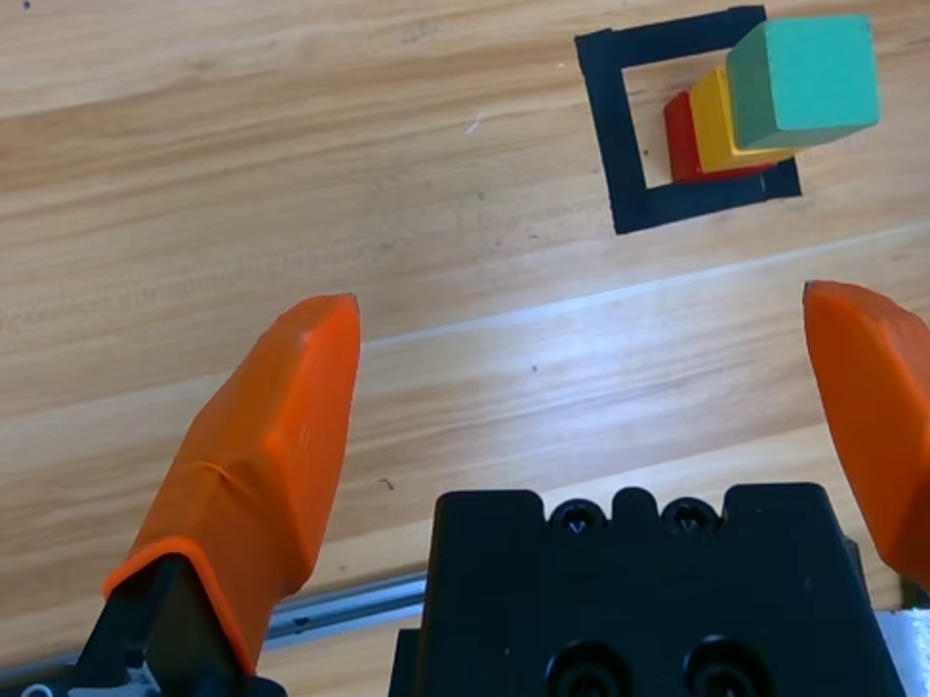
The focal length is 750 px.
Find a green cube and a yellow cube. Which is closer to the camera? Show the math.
Green cube: at (803, 73), depth ~ 26.8 cm
Yellow cube: at (719, 149), depth ~ 32.2 cm
Compare the depths: 26.8 < 32.2
Answer: green cube
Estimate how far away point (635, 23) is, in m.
0.38
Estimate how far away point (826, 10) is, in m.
0.40
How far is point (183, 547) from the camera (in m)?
0.08
